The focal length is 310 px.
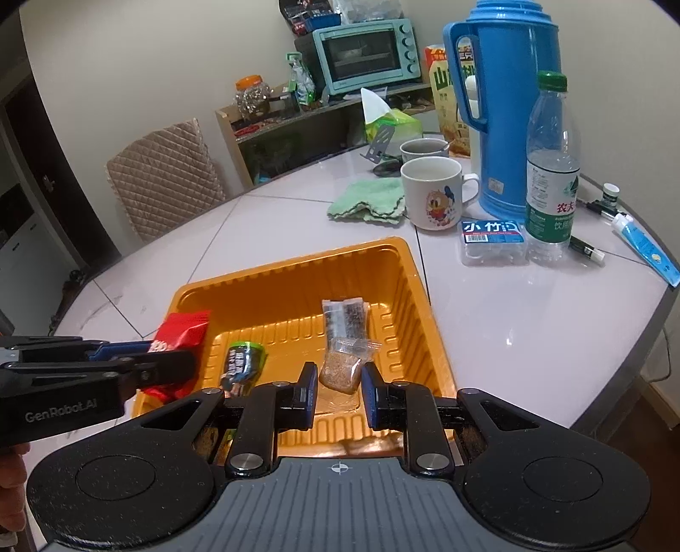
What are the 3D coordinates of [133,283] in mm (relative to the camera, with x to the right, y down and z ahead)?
(-411, -20, 539)

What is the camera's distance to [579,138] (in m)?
0.224

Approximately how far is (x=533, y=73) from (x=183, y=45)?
4.621 ft

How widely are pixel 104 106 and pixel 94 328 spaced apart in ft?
3.822

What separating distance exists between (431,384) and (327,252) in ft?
0.584

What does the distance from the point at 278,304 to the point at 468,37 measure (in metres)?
0.411

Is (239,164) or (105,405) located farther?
(239,164)

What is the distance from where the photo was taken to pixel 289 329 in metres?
0.358

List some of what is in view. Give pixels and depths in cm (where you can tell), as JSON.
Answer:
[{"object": "orange plastic tray", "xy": [298, 263], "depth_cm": 33.3}, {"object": "blue thermos", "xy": [506, 106], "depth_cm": 30.5}, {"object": "red snack packet", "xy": [183, 329], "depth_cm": 17.9}, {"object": "green-and-black packet", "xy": [245, 365], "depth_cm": 30.9}, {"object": "small clear box", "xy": [493, 242]}, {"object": "water bottle", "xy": [551, 170]}]

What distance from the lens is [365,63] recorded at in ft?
3.492

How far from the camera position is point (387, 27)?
95.6cm

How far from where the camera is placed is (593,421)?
196 millimetres

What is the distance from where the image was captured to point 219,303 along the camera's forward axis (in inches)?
14.06

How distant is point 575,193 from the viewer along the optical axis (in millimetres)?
264

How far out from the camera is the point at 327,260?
1.082 feet

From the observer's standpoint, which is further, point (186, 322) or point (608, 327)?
point (608, 327)

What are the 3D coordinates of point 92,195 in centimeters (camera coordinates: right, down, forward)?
(-118.0, -46.5, 112.7)

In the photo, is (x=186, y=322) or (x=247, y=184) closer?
(x=186, y=322)
